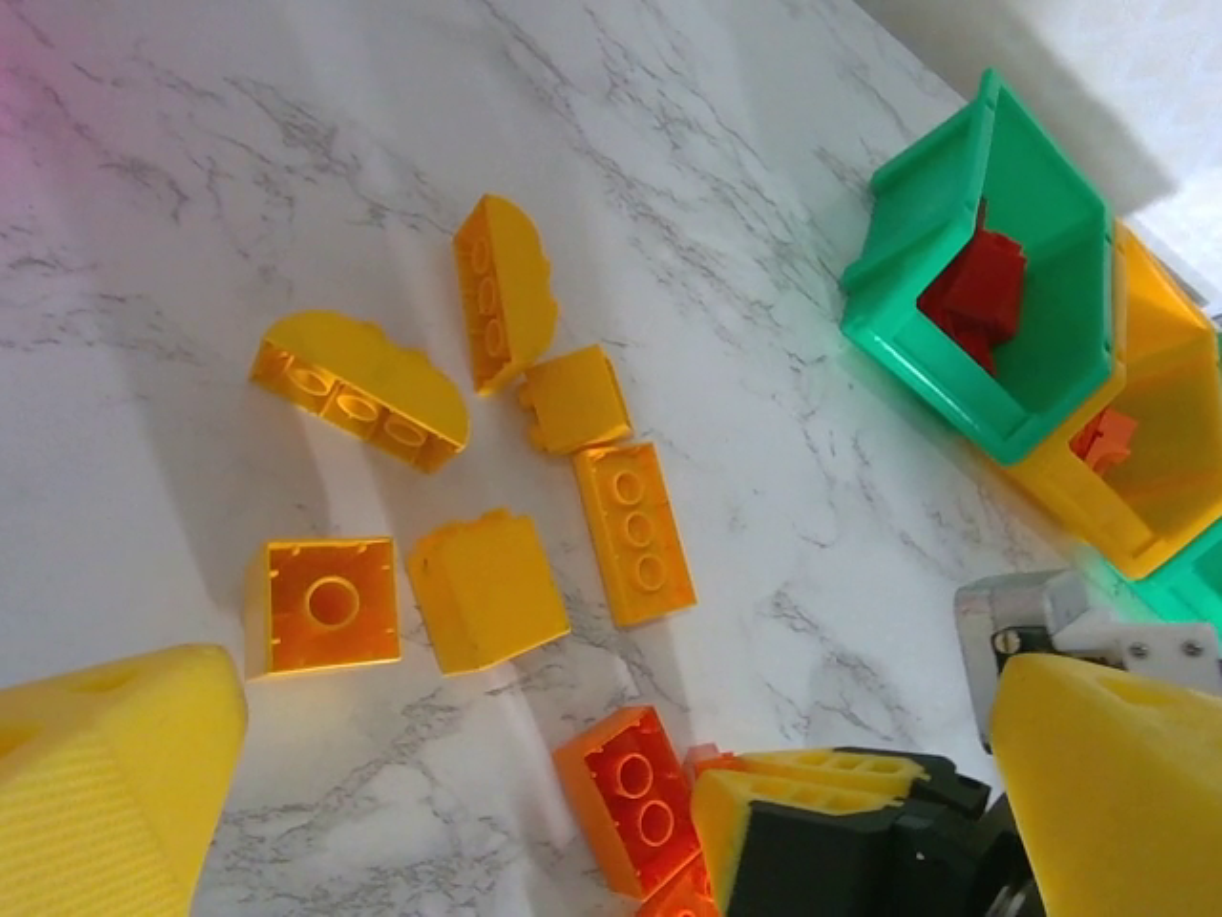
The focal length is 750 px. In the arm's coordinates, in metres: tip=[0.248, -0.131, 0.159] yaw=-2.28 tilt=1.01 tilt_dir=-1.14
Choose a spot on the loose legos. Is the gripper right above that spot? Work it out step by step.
Loose legos: at (631, 533)
Going straight down, the gripper lands at: (326, 712)
Error right in the image ≈ 0.096 m
Error up in the image ≈ 0.066 m
Image right, in the arm's axes = (cos(yaw), sin(yaw)) = (cos(-2.28), sin(-2.28)) = (-0.651, -0.759)
Image up, in the arm's axes = (-sin(yaw), cos(yaw)) = (0.759, -0.651)
Move = error right × image right + error up × image up = 0.096 × (-0.651, -0.759) + 0.066 × (0.759, -0.651) = (-0.012, -0.116) m
Goal = tip + move = (0.248, -0.131) + (-0.012, -0.116) = (0.236, -0.247) m
Length of the move = √((-0.012)² + (-0.116)²) = 0.117 m
Lined up (within 0.02 m)? 0.117 ≥ 0.02, so no
